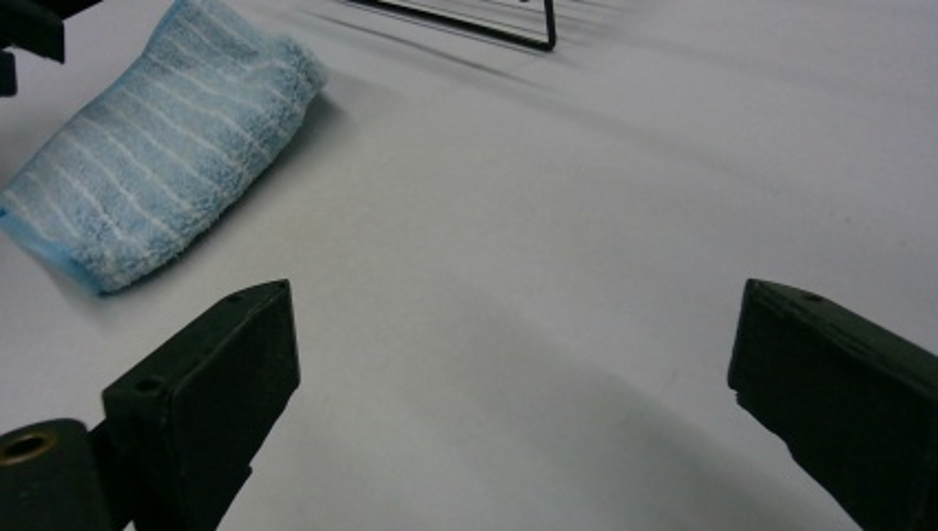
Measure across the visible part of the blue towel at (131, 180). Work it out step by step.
True size ≈ 16.0 cm
Endpoints: (54, 264), (266, 36)
Apparent size = sqrt((266 - 54)^2 + (264 - 36)^2) = 311 px
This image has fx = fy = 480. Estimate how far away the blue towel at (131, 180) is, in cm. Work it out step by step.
Depth = focal length * true size / apparent size = 480 * 16.0 / 311 = 24.7 cm
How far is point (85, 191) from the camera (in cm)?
23.0
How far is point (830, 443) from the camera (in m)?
0.073
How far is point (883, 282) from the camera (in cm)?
14.0
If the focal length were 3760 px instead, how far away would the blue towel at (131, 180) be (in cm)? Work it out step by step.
Depth = focal length * true size / apparent size = 3760 * 16.0 / 311 = 193.4 cm
